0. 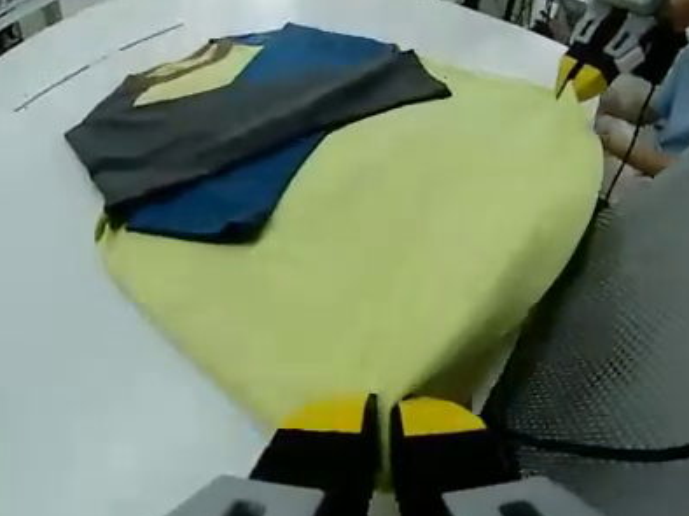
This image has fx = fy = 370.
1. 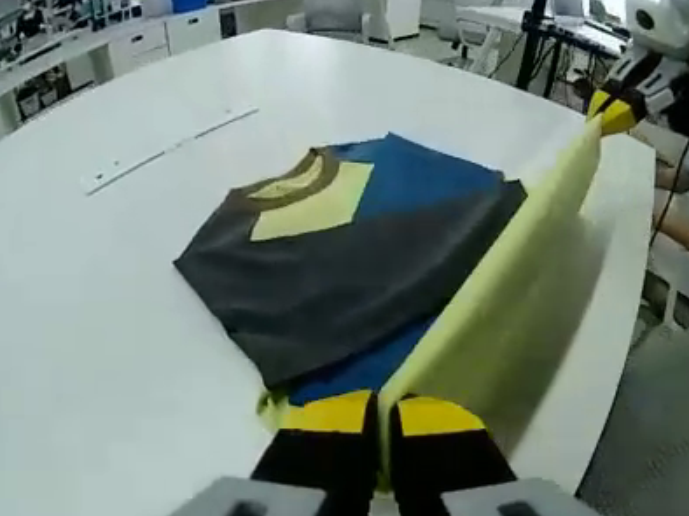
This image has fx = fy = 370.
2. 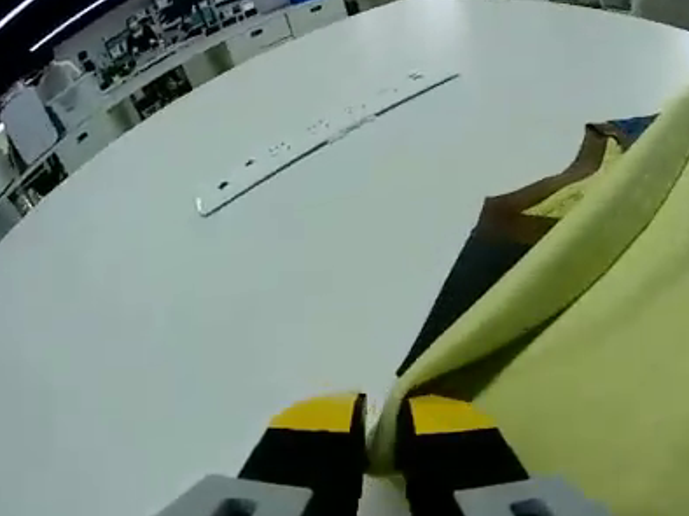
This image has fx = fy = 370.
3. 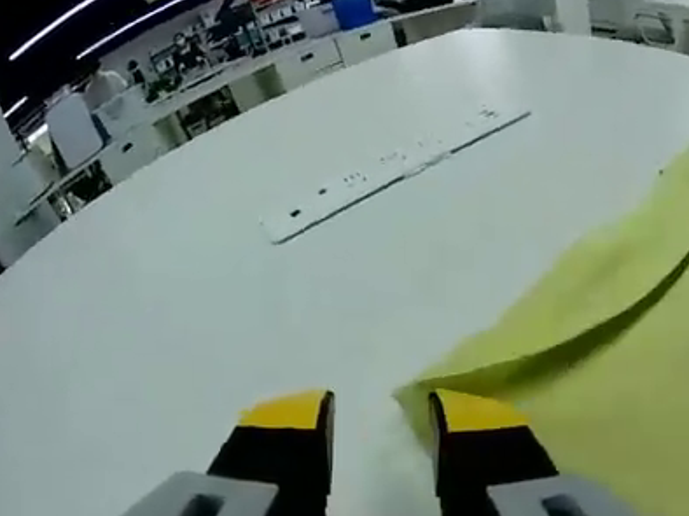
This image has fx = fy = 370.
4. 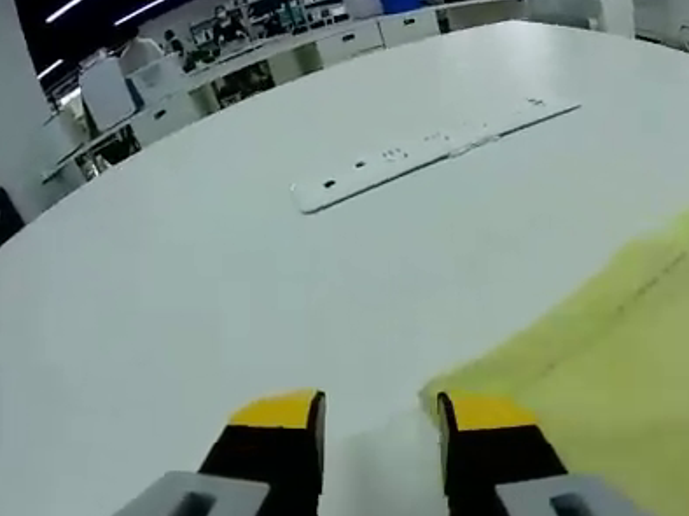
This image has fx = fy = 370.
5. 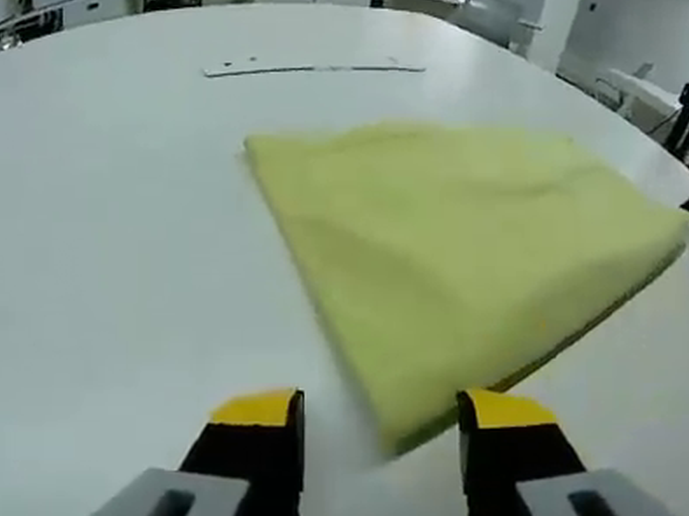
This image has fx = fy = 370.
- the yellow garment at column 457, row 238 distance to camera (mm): 201
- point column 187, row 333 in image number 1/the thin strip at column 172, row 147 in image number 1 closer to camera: point column 187, row 333 in image number 1
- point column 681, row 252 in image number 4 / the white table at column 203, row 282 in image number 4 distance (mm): 300
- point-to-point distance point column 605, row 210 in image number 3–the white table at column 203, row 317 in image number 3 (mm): 285
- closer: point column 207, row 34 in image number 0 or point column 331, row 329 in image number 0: point column 331, row 329 in image number 0
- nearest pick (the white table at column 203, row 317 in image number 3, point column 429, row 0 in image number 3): white table at column 203, row 317 in image number 3
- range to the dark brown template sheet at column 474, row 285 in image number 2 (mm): 157
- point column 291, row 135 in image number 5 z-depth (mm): 263
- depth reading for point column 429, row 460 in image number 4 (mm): 118
